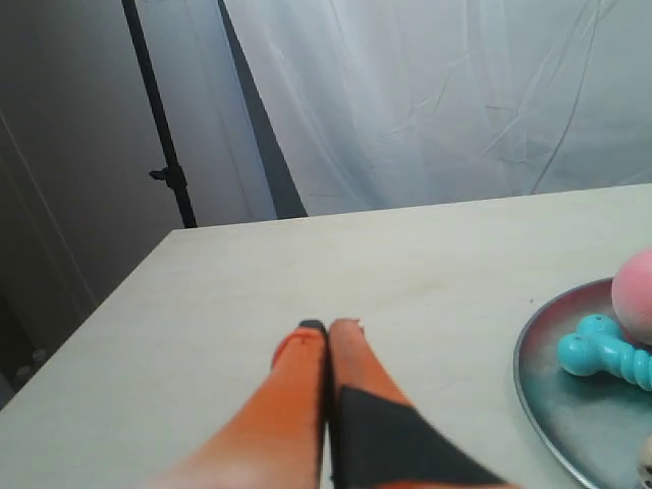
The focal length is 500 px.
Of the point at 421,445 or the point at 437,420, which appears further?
the point at 437,420

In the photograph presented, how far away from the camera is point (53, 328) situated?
4.863ft

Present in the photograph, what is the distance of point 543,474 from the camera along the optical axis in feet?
1.04

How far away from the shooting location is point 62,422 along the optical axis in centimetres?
45.0

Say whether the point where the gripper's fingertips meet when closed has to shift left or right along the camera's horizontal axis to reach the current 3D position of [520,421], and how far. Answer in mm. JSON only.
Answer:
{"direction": "right", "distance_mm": 136}

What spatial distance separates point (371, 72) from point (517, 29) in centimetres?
21.6

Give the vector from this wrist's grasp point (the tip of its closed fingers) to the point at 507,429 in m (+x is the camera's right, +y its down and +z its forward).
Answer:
(0.126, 0.113, 0.233)

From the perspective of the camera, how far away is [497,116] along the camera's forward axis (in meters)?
0.79

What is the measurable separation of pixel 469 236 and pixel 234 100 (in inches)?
25.54

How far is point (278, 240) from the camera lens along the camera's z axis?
699mm

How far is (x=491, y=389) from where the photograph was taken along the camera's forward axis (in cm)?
38.7

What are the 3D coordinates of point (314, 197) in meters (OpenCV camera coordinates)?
(-0.019, -0.047, 0.939)

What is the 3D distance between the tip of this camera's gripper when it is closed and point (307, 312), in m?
0.41

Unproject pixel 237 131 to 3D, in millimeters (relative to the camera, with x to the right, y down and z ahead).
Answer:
(-190, -198, 1104)

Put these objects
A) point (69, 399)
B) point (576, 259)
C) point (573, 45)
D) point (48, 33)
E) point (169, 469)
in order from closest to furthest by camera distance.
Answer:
1. point (169, 469)
2. point (69, 399)
3. point (576, 259)
4. point (573, 45)
5. point (48, 33)

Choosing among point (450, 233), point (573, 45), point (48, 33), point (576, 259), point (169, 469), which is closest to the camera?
point (169, 469)

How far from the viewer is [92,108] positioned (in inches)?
43.37

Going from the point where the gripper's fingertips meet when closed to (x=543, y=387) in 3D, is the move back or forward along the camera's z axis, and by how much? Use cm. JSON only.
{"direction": "forward", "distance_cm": 25.0}

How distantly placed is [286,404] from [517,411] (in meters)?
0.34

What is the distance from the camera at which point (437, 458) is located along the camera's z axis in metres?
0.07

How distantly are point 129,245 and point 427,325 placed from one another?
99.5cm

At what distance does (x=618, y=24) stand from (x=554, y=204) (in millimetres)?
271

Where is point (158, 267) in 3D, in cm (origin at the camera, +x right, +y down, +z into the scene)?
(-23.0, 6.3, 69.8)

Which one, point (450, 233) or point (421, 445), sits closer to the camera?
point (421, 445)

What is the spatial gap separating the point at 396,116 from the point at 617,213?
0.36m

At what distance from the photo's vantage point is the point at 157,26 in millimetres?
1014
